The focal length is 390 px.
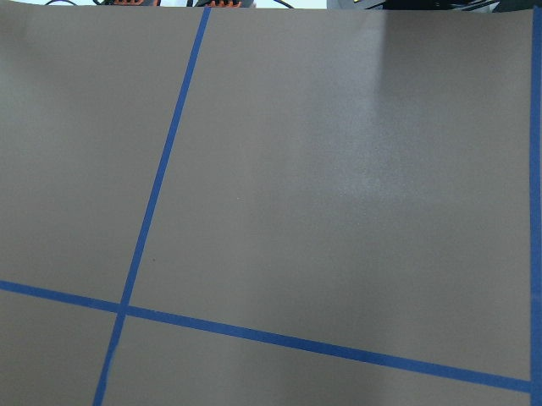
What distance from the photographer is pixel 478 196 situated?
0.396m

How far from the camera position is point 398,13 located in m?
0.475

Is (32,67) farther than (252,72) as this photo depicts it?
Yes

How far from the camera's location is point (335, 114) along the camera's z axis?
449 mm

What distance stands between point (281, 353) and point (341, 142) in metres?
0.233

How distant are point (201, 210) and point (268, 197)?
0.250ft

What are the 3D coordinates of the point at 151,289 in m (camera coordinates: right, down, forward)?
(-0.129, 0.095, 0.422)

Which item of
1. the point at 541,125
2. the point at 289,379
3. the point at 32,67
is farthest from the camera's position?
the point at 32,67

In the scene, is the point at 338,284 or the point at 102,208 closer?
the point at 338,284

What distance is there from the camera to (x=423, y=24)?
465mm

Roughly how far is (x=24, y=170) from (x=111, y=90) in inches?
5.87

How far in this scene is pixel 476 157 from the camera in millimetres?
408

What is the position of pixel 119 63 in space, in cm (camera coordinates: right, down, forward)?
(-20.2, -18.5, 52.1)

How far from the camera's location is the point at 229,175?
1.466 ft

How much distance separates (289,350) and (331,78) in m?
0.309

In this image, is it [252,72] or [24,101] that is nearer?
[252,72]

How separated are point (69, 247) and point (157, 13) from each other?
33.2cm

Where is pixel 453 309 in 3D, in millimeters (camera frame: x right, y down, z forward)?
(172, 102, 369)

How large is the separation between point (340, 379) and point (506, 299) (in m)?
0.172

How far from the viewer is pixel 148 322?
411 millimetres

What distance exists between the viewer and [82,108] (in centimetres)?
50.8

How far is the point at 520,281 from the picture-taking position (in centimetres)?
36.7

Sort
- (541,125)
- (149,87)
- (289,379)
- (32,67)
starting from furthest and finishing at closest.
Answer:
(32,67)
(149,87)
(541,125)
(289,379)
